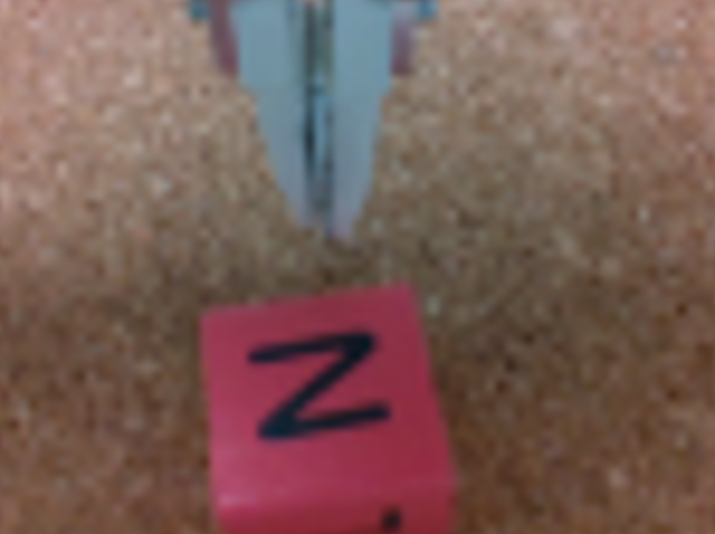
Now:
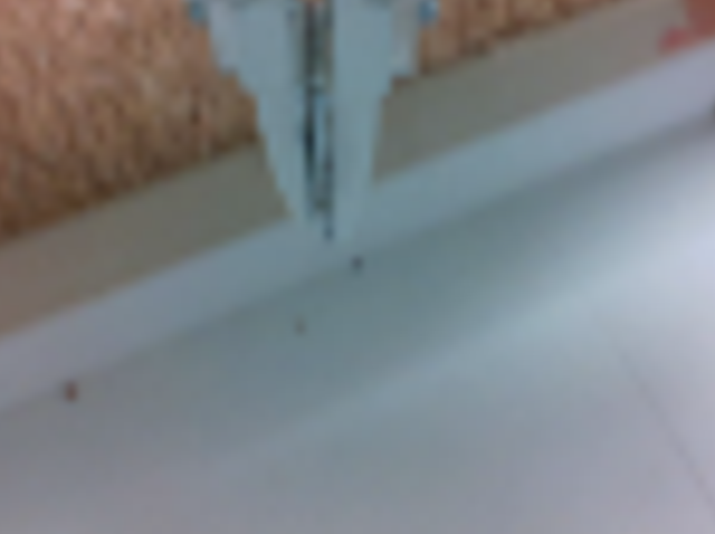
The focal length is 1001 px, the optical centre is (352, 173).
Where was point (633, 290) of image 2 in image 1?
out of view
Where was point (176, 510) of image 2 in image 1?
out of view
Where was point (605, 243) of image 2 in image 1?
out of view
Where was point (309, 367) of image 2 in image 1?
out of view
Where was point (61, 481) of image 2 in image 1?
out of view
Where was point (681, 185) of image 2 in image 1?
out of view
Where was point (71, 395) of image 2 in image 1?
out of view
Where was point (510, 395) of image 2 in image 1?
out of view
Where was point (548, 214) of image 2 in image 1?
out of view
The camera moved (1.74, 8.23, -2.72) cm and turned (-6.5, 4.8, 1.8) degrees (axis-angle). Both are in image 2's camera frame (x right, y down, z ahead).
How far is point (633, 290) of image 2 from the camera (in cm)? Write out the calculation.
In image 1: out of view, so can't triangulate
Estimated depth ≈ 29.6 cm
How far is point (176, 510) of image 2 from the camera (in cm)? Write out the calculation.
In image 1: out of view, so can't triangulate
Estimated depth ≈ 26.2 cm
